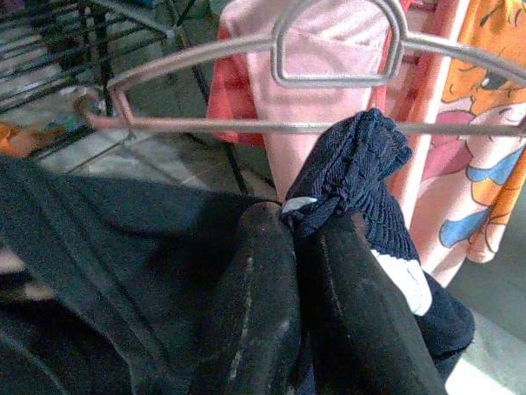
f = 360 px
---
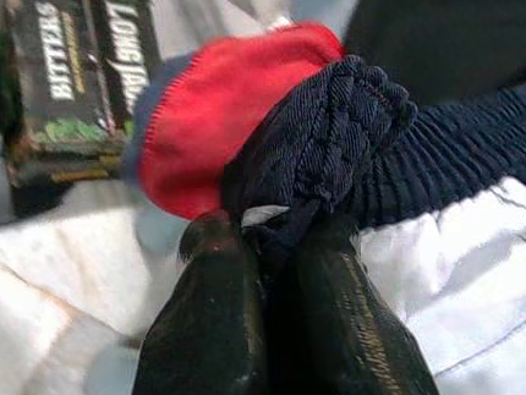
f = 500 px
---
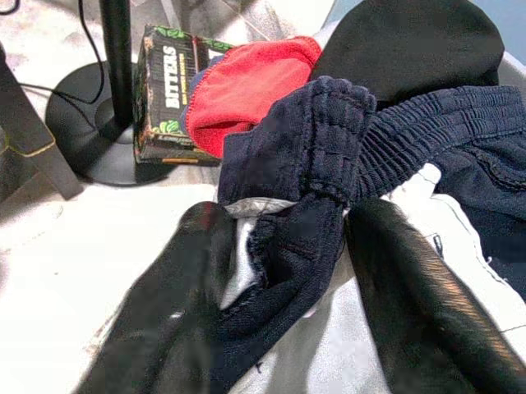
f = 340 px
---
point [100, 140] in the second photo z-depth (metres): 0.583
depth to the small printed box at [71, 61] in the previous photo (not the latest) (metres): 0.593
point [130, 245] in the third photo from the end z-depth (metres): 0.115
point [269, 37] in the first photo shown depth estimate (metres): 0.337
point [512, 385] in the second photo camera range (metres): 0.122
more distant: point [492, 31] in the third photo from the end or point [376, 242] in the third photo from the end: point [492, 31] in the third photo from the end
